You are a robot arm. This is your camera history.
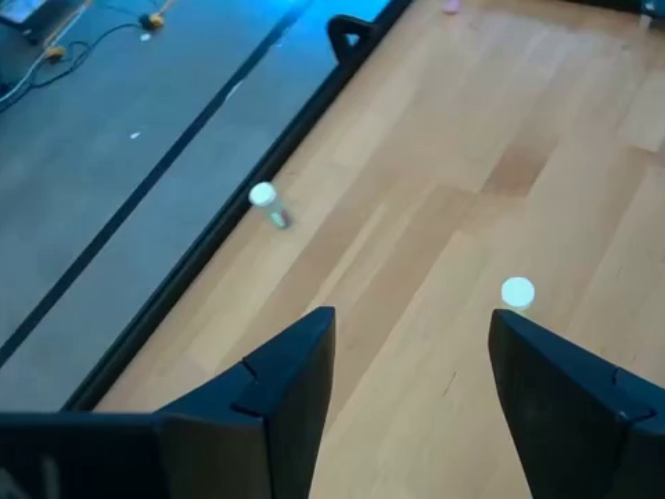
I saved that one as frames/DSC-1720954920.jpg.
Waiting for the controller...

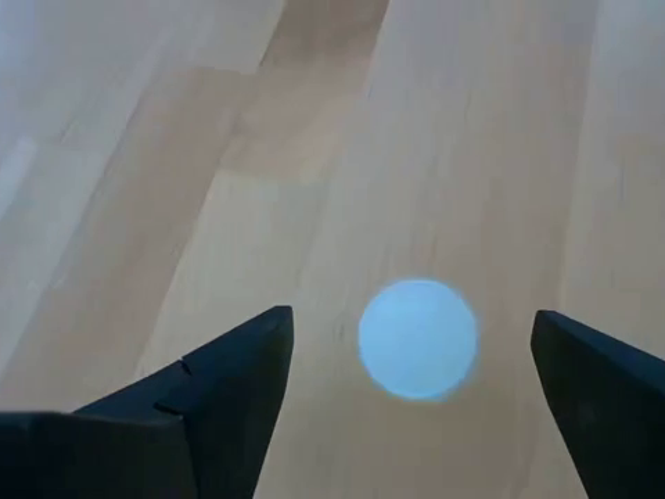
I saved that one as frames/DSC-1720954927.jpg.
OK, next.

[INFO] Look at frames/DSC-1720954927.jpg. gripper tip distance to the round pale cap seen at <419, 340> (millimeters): 13
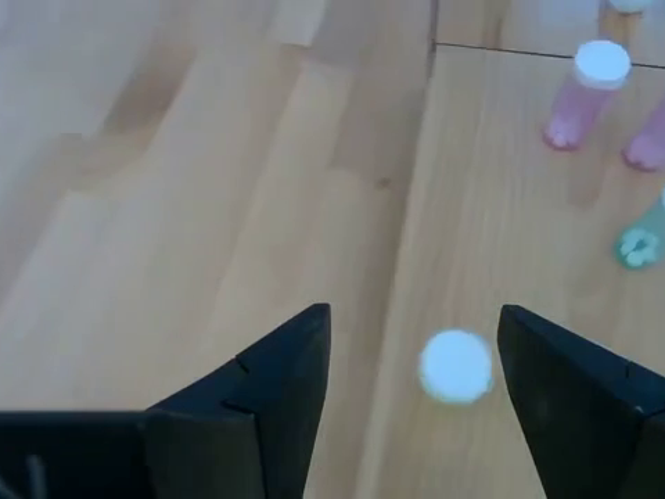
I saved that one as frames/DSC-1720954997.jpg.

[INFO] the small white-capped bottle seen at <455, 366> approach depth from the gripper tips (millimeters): 47
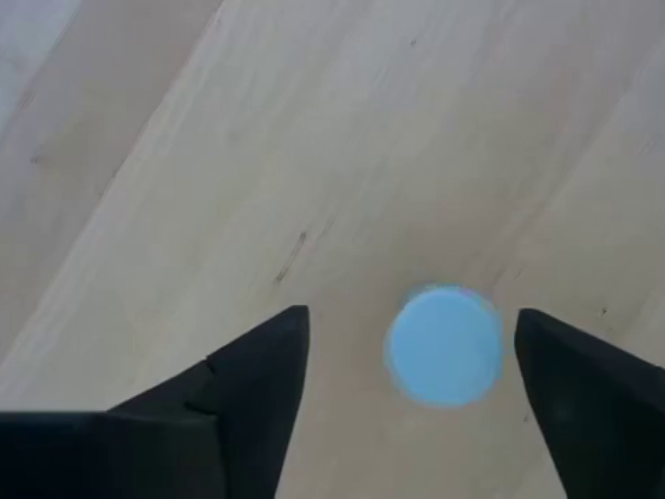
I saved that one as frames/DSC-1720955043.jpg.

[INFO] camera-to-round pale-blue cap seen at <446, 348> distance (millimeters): 99
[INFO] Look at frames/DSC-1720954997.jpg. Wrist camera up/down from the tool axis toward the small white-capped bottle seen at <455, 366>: down
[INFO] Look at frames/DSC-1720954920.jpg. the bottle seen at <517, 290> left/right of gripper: right
